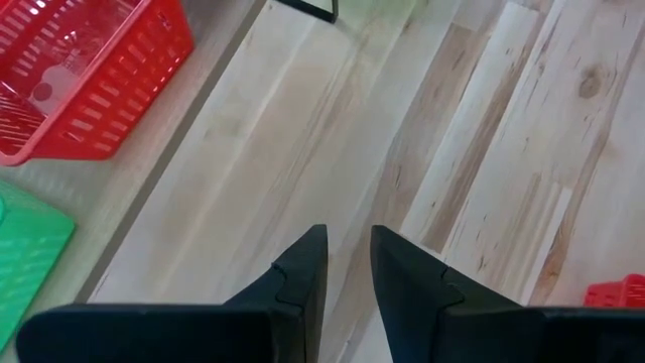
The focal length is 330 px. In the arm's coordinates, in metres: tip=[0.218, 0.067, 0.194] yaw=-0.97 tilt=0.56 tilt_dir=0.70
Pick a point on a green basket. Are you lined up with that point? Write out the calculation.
Green basket: at (36, 228)
Spot straight below the gripper: (350, 248)
Offset right in the image ≈ -0.152 m
Offset up in the image ≈ 0.008 m
Image right, in the arm's axes = (cos(yaw), sin(yaw)) = (cos(-0.97), sin(-0.97)) = (0.565, -0.825)
Image up, in the arm's axes = (-sin(yaw), cos(yaw)) = (0.825, 0.565)
Move = offset right · image right + offset up · image up = -0.152 · (0.565, -0.825) + 0.008 · (0.825, 0.565) = (-0.079, 0.130) m
Goal = tip + move = (0.218, 0.067) + (-0.079, 0.130) = (0.139, 0.197) m
Distance to move = √((-0.079)² + 0.130²) = 0.152 m
Lined up (within 0.02 m)? 0.152 ≥ 0.02, so no
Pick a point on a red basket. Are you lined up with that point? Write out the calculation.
Red basket: at (122, 36)
Spot straight below the gripper: (350, 248)
Offset right in the image ≈ -0.099 m
Offset up in the image ≈ 0.089 m
Image right, in the arm's axes = (cos(yaw), sin(yaw)) = (cos(-0.97), sin(-0.97)) = (0.565, -0.825)
Image up, in the arm's axes = (-sin(yaw), cos(yaw)) = (0.825, 0.565)
Move = offset right · image right + offset up · image up = -0.099 · (0.565, -0.825) + 0.089 · (0.825, 0.565) = (0.017, 0.132) m
Goal = tip + move = (0.218, 0.067) + (0.017, 0.132) = (0.235, 0.199) m
Distance to move = √(0.017² + 0.132²) = 0.133 m
Lined up (within 0.02 m)? 0.133 ≥ 0.02, so no
